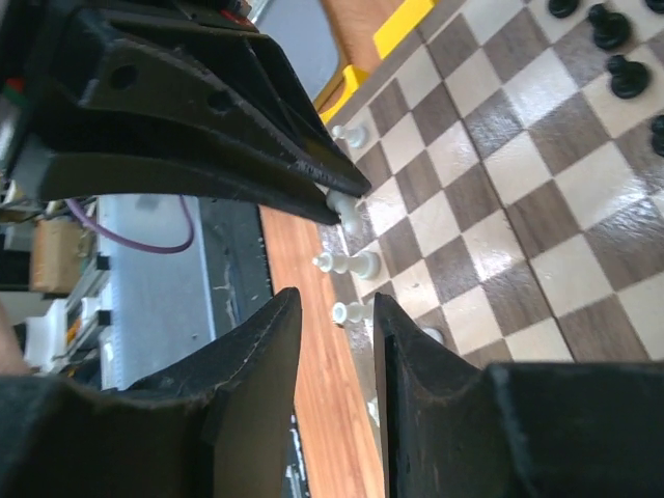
Question: The spot at pixel (x=372, y=175) — depth?
A. 185.7 cm
B. 102.0 cm
C. 56.0 cm
D. 30.7 cm
Answer: D.

Question: Depth reading at the spot at pixel (x=273, y=239)?
A. 22.0 cm
B. 44.5 cm
C. 181.9 cm
D. 90.0 cm
Answer: B.

Question: Is the spot at pixel (x=268, y=420) nearer to the point the photo was taken from than the spot at pixel (x=641, y=292)?
A. Yes
B. No
Answer: A.

Question: What's the camera's distance to the spot at pixel (x=419, y=354)?
A. 5.8 cm
B. 13.4 cm
C. 8.9 cm
D. 20.4 cm
Answer: C.

